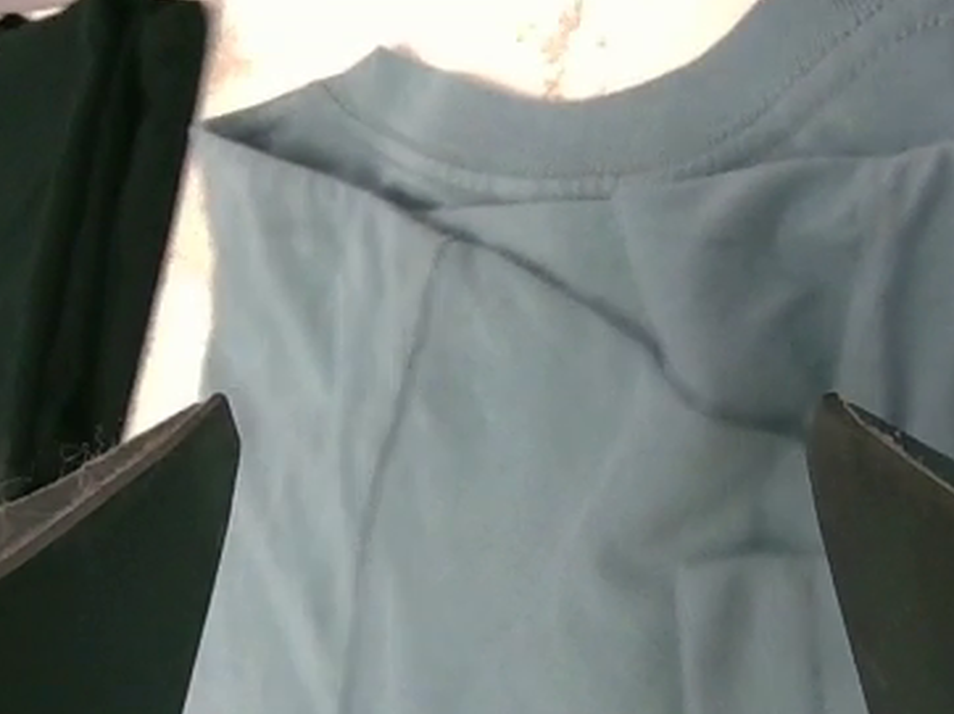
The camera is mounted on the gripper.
- How distant is the fabric at (x=528, y=665) from the gripper fingertips? Roughly is fine. Spell it out.
- Ten centimetres.
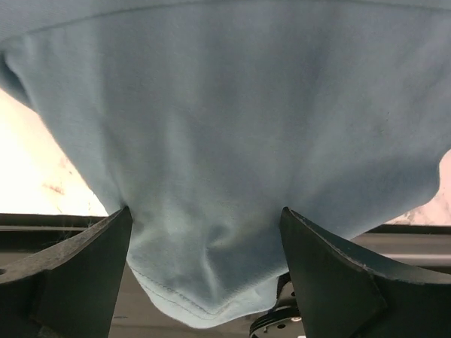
- How distant is the cloth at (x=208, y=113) from the gripper fingertips? Roughly is fine. Spell it out.
- Five centimetres.
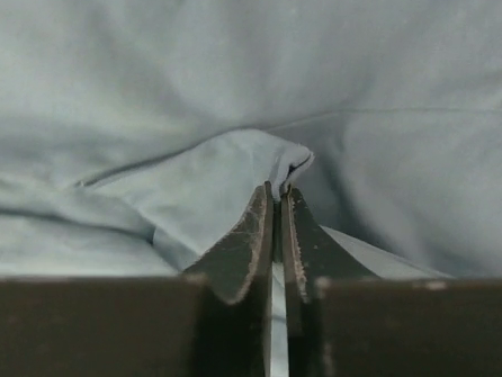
- How distant is the cloth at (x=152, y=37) from the gripper fingertips? Roughly is fine. Spell it out.
- Eight centimetres.
